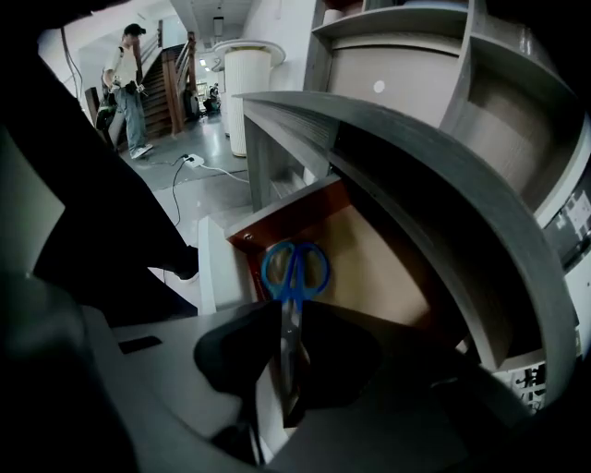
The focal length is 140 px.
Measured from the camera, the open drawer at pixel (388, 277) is 13 centimeters away.
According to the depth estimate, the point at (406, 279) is 12 centimeters from the camera.
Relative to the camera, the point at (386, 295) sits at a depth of 12 centimeters.
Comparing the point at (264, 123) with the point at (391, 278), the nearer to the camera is the point at (391, 278).
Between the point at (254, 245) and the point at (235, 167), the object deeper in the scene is the point at (235, 167).
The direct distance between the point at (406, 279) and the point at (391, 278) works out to 2 centimeters.
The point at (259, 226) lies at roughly 15 centimeters from the camera.
